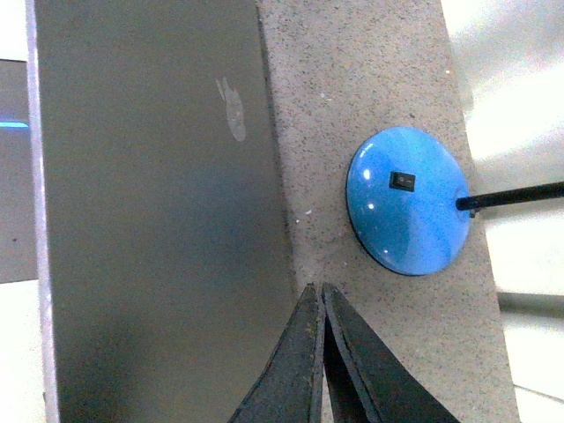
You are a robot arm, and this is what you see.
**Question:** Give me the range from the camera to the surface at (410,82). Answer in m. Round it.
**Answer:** about 0.36 m

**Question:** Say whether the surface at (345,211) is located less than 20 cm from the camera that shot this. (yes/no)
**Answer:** no

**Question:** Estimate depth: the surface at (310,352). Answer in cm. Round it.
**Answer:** about 7 cm

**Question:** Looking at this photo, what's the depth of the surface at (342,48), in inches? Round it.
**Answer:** about 13 in

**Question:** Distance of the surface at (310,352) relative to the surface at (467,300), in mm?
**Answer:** about 332 mm

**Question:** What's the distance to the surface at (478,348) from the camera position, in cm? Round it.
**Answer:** about 34 cm

